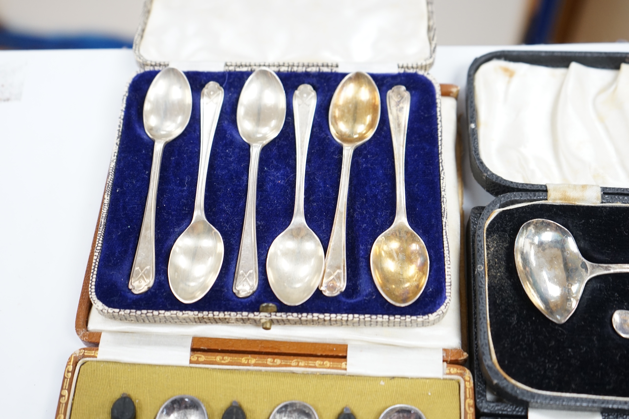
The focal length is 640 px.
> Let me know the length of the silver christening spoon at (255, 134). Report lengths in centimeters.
10.8
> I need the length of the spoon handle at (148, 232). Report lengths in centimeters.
6.6
